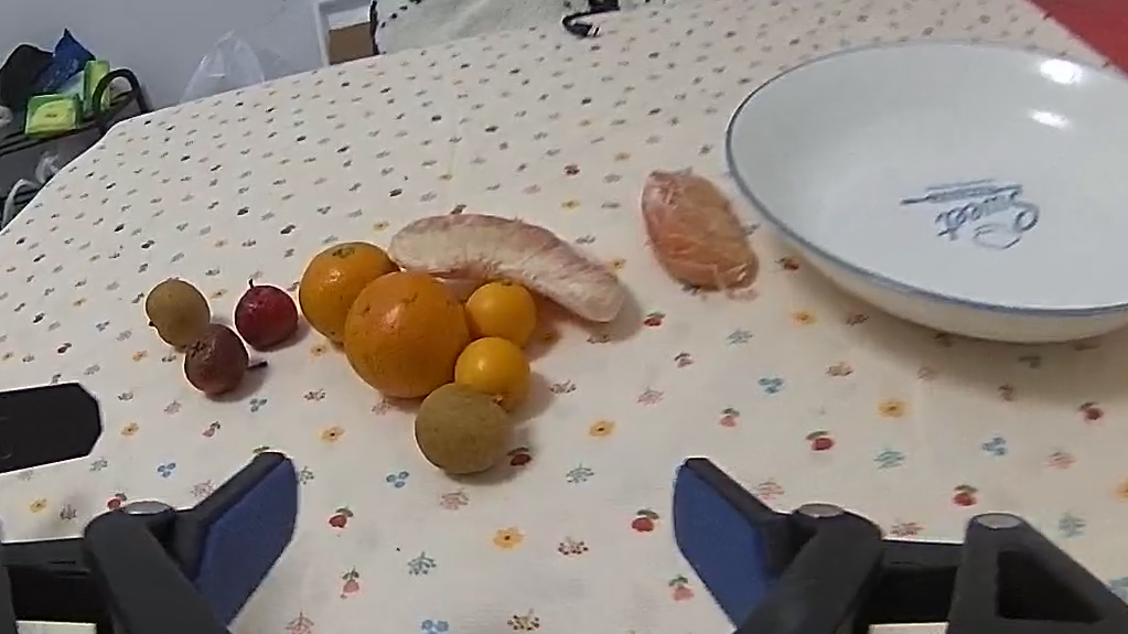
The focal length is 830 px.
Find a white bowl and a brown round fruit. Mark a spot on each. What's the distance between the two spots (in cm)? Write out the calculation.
White bowl: at (995, 193), depth ≈ 28.1 cm
Brown round fruit: at (461, 427), depth ≈ 23.0 cm
Offset across the image ≈ 22.2 cm
Depth offset = 28.1 - 23.0 = 5.1 cm
Total distance = √(offset across the image² + depth offset²) = √(22.2² + 5.1²) = 22.8 cm
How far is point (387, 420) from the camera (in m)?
0.265
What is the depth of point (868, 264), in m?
0.268
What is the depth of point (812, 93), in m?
0.328
